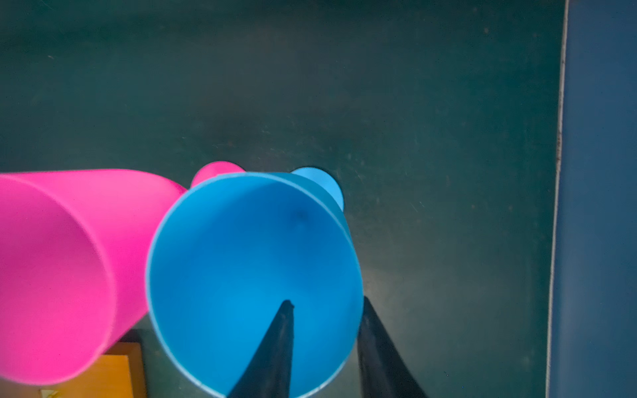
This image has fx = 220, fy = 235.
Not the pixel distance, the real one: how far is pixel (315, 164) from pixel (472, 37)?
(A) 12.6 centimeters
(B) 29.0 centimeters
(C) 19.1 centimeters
C
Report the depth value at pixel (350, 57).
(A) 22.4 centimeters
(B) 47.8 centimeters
A
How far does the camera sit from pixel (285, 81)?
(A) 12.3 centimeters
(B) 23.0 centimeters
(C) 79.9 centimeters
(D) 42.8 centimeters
B
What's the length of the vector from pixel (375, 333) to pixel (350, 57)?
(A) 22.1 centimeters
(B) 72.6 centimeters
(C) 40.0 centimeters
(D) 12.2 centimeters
A
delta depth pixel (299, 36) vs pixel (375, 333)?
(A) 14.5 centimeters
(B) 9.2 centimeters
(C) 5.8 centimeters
A
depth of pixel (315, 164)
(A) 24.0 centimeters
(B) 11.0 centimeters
A
